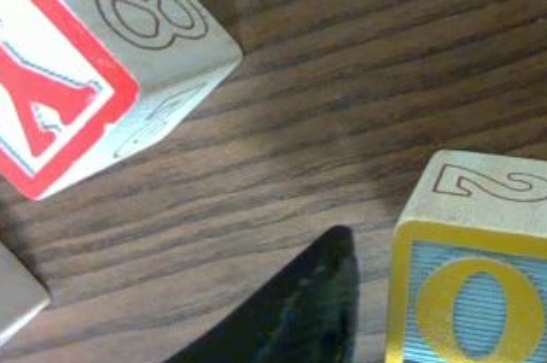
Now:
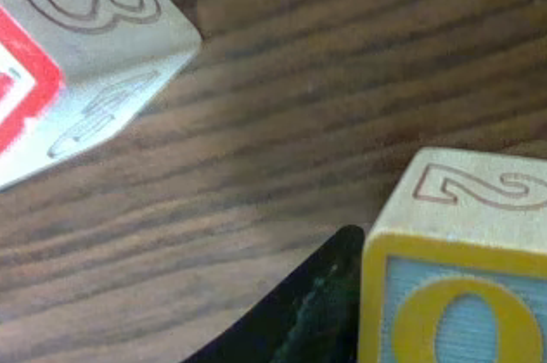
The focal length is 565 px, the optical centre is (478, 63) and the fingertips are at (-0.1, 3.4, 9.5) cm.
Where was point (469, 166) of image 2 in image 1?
[481, 166]
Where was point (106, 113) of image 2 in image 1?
[162, 119]
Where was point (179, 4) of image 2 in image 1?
[222, 22]
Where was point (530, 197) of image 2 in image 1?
[534, 192]
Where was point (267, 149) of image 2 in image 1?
[298, 151]
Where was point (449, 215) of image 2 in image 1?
[464, 206]
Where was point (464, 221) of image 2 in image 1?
[477, 212]
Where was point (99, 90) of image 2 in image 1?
[162, 99]
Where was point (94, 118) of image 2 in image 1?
[153, 123]
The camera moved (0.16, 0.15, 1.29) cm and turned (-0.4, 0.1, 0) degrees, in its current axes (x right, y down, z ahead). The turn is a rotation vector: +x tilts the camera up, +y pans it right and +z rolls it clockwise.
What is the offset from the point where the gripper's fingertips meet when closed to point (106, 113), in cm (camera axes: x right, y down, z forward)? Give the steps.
Match in image 1: (162, 119)
Lens distortion: small
Without the rotation = (162, 119) rotated by (0.4, -0.1, 0) degrees = (161, 115)
Disparity in x = 161 - 106 = 55 px
Pixels from centre = 161 - 478 = -317 px
Depth = (focal length * move right - pixels from centre * move ahead) / disparity = (565 * 0.16 - (-317) * 1.29) / 55 = (90.4 - (-408.93)) / 55 = 499.33 / 55 = 9.1 cm
Right of the camera = (x - centre x) * depth / focal length = (106 - 478) * 9.1 / 565 = -6.0 cm
Down from the camera = (y - centre y) * depth / focal length = (113 - 63) * 9.1 / 565 = 0.8 cm
From the fingertips = (right, down, depth) - fingertips = (-6.0, 0.8, 9.1) - (-0.1, 3.4, 9.5) = (-5.9, -2.6, -0.4) cm
If I closed now, would that point be between the fingertips? no
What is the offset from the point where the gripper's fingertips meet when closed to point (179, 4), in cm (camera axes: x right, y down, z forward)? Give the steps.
Match in image 1: (222, 22)
Lens distortion: small
Without the rotation = (222, 22) rotated by (0.4, -0.1, 0) degrees = (221, 18)
Disparity in x = 221 - 179 = 42 px
Pixels from centre = 221 - 478 = -257 px
Depth = (focal length * move right - pixels from centre * move ahead) / disparity = (565 * 0.16 - (-257) * 1.29) / 42 = (90.4 - (-331.53)) / 42 = 421.93 / 42 = 10.0 cm
Right of the camera = (x - centre x) * depth / focal length = (179 - 478) * 10.0 / 565 = -5.3 cm
Down from the camera = (y - centre y) * depth / focal length = (4 - 63) * 10.0 / 565 = -1.0 cm
From the fingertips = (right, down, depth) - fingertips = (-5.3, -1.0, 10.0) - (-0.1, 3.4, 9.5) = (-5.2, -4.4, 0.5) cm
If I closed now, would that point be between the fingertips? no
